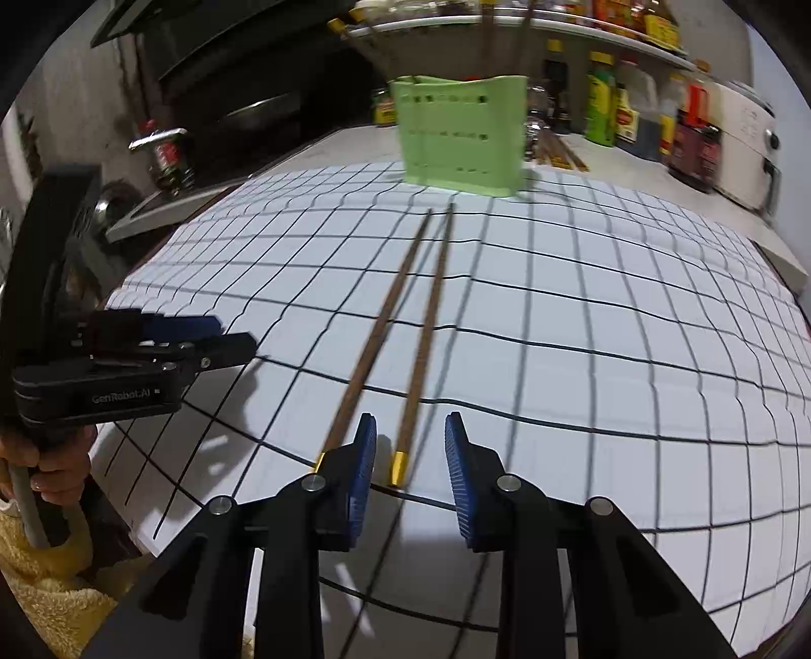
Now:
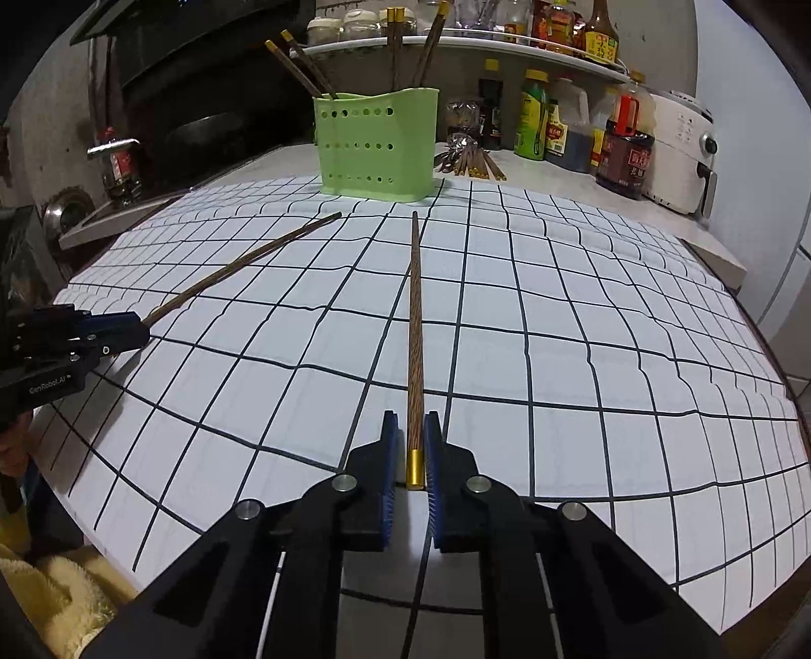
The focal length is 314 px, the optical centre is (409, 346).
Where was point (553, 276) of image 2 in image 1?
[659, 291]
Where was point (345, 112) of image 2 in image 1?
[430, 98]
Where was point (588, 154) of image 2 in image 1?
[658, 142]
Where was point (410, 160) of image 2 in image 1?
[505, 152]
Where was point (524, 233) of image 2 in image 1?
[626, 239]
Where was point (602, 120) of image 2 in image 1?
[670, 108]
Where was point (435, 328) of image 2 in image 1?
[568, 355]
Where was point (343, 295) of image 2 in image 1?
[466, 311]
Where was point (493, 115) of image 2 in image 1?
[561, 98]
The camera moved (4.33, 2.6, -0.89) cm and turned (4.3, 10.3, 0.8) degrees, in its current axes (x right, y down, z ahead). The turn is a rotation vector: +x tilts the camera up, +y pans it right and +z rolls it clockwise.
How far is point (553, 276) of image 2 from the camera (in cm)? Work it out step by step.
In image 1: (659, 291)
Lens distortion: too large to triangulate
Depth ≈ 22.4 cm
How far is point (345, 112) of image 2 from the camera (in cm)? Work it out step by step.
In image 1: (430, 98)
Lens distortion: too large to triangulate
Depth ≈ 27.1 cm
